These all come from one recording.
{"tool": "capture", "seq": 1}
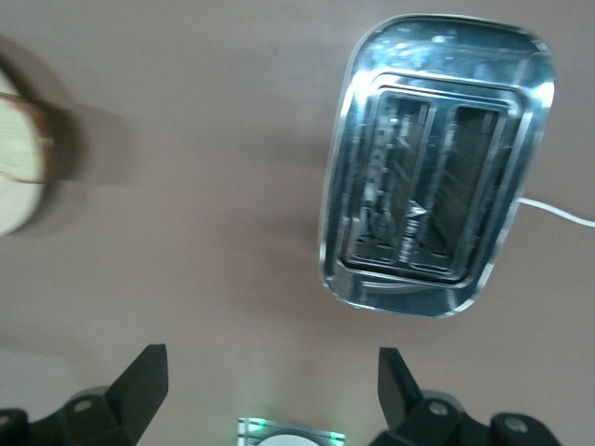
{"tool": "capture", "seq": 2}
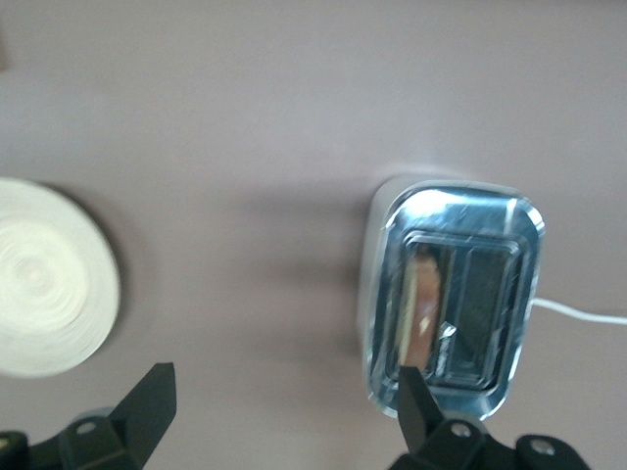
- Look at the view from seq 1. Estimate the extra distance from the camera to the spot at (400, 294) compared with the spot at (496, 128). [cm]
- 5.8 cm behind.
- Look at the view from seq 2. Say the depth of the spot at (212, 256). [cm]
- Somewhere near 57.0 cm.
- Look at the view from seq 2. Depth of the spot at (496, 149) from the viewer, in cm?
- It's about 51.4 cm away.
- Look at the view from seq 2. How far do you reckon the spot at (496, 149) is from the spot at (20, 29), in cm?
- The distance is about 67.7 cm.
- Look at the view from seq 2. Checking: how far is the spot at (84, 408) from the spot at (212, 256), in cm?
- It comes to 36.0 cm.
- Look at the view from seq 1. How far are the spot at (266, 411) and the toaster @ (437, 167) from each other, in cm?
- Roughly 55.6 cm.
